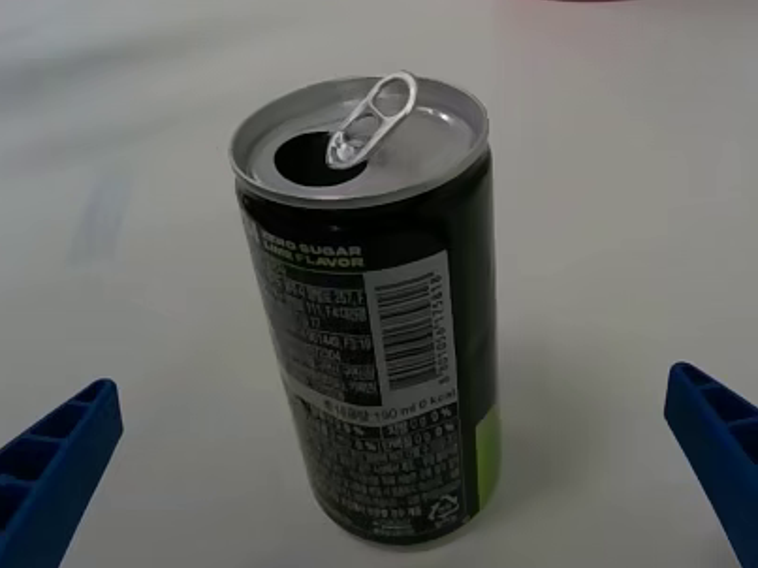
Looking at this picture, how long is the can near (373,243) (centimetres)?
Maybe 11.2 cm.
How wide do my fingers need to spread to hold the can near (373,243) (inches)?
roughly 1.8 in
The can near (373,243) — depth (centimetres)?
That's 13.1 cm.
